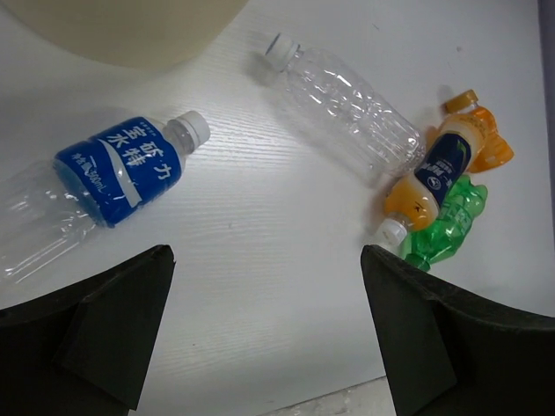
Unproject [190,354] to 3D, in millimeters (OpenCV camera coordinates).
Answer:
(-78, 132, 307)

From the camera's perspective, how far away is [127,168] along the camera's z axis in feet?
0.775

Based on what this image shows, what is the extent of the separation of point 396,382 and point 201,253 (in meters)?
0.238

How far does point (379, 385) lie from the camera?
1.355 feet

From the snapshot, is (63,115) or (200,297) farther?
(200,297)

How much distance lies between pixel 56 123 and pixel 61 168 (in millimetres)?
64

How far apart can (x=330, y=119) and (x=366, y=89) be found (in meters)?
0.053

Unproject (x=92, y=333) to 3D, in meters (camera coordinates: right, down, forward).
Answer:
(-0.047, 0.032, 0.087)

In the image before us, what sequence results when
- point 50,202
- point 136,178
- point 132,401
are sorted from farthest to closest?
1. point 50,202
2. point 136,178
3. point 132,401

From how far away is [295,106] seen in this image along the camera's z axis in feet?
1.246

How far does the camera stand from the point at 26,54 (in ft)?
0.860

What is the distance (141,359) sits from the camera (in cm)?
11.6

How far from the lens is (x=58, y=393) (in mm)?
74

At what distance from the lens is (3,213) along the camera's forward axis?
248 millimetres

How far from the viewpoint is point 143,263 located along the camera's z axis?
4.71 inches

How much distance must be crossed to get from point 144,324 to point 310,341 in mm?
283

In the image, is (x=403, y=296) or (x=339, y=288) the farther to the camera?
(x=339, y=288)

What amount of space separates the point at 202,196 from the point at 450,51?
0.456m

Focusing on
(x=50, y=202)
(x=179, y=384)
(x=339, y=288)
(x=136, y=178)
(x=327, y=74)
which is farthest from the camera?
(x=339, y=288)

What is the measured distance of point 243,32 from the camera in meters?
0.354

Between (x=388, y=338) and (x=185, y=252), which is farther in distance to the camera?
(x=185, y=252)

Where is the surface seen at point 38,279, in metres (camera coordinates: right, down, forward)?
(-0.180, 0.053, 0.256)

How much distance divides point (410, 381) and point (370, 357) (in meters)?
0.350
